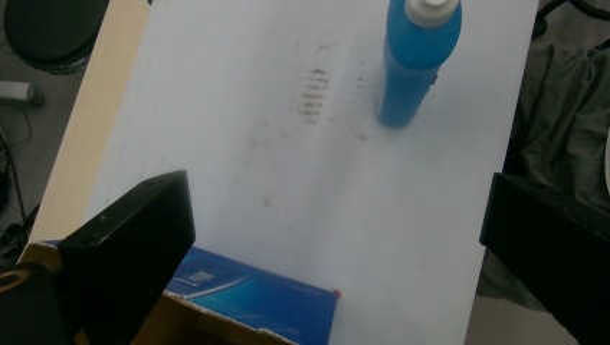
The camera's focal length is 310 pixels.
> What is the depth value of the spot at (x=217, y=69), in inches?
16.6 in
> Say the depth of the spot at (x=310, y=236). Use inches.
14.8 in
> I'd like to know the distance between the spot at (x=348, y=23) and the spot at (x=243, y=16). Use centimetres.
14.4 cm
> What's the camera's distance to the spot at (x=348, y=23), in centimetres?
40.4 cm
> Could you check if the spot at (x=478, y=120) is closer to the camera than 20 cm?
no
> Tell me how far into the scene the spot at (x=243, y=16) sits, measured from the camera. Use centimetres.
42.6 cm
